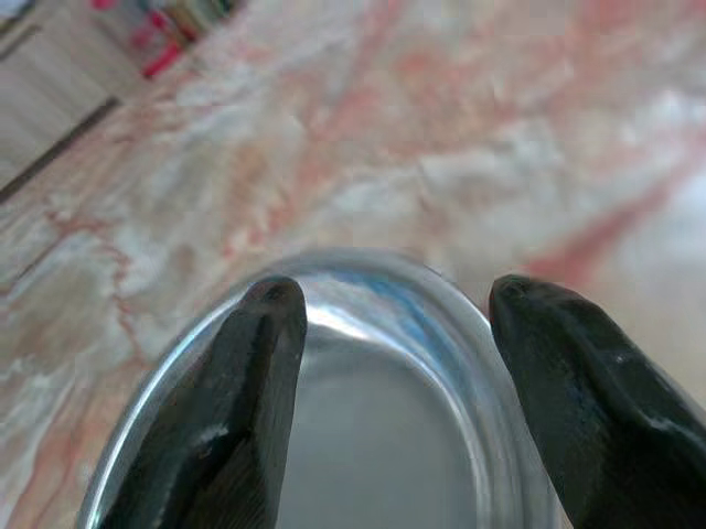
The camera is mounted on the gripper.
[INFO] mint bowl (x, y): Not in frame
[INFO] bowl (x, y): column 364, row 431
